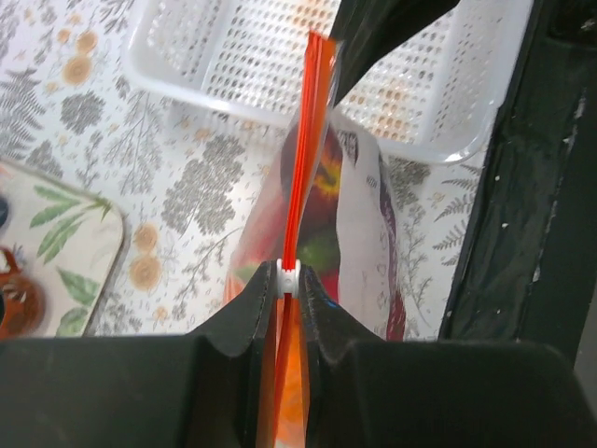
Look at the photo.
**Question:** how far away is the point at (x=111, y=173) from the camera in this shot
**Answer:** 454 millimeters

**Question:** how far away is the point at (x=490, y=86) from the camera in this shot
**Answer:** 401 millimeters

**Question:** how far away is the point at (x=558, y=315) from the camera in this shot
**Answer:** 366 millimeters

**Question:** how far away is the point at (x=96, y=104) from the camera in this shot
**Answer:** 469 millimeters

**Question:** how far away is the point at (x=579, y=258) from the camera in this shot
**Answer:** 369 millimeters

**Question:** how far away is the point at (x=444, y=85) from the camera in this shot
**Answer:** 410 millimeters

